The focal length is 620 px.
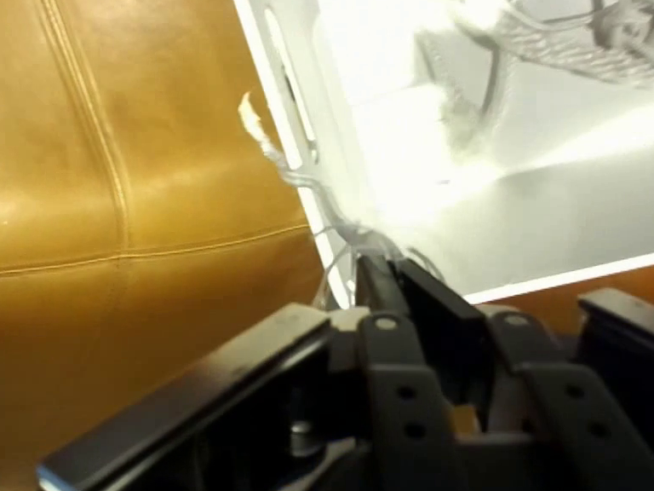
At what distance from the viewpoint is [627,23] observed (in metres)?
0.445

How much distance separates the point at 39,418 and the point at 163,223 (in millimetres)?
197

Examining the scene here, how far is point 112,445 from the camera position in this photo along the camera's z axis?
3.58 inches

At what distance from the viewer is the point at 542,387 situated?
0.100m

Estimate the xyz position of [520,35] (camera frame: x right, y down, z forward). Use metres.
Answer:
(0.138, -0.151, 0.455)

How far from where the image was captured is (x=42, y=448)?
1.333 feet

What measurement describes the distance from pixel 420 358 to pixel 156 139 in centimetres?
47.3

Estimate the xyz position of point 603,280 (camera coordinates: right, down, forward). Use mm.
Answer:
(199, 25, 465)

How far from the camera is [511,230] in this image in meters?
0.431

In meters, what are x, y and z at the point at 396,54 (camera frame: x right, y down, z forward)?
(0.052, -0.145, 0.475)

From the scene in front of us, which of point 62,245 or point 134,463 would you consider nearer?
point 134,463

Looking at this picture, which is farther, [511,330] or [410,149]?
[410,149]

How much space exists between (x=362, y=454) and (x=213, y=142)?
465mm

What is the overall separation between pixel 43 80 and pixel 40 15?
5.4 cm

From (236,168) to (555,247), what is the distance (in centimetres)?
26.9

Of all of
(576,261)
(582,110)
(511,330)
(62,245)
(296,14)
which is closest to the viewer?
(511,330)

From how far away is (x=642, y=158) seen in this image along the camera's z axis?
18.34 inches

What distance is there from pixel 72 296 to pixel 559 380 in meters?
0.509

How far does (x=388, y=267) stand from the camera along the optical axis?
0.528 feet

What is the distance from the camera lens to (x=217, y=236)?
0.539 metres

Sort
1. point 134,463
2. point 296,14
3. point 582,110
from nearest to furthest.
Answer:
point 134,463, point 296,14, point 582,110

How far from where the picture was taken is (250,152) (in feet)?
1.731

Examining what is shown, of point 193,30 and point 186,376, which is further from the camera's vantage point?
point 193,30
